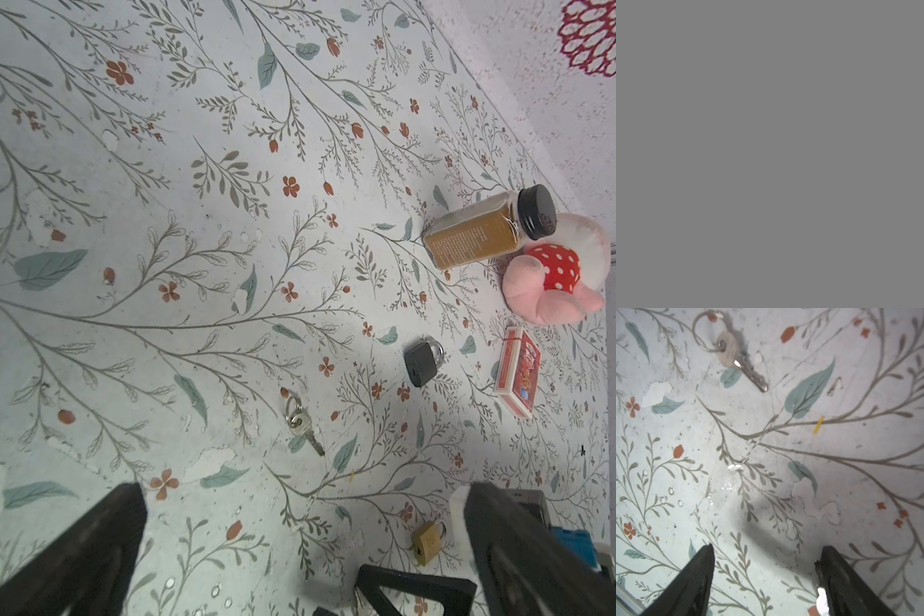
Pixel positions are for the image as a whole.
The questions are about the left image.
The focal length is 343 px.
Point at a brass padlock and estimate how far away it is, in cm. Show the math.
Position in the image: (427, 541)
Edge pixels: (414, 553), (444, 527)
Apparent span = √((444 - 414)² + (553 - 527)²) = 40 px
Physical span ≈ 3.5 cm
Depth = focal length · physical span / apparent span = 343 · 3.5 / 40 = 30.0 cm
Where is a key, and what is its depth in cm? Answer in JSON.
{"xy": [302, 426], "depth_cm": 25.0}
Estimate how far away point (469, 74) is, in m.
0.476
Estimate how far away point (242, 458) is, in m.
0.224
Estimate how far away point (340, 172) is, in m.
0.307
